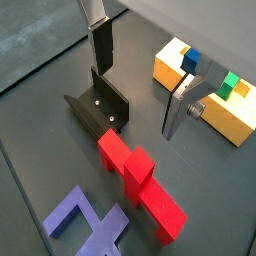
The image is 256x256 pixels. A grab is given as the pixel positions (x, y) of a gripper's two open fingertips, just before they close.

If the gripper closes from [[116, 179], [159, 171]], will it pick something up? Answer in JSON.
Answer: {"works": true}

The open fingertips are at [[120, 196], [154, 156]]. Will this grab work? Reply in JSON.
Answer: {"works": true}

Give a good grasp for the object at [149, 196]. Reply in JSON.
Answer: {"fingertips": [[116, 174], [159, 172]]}

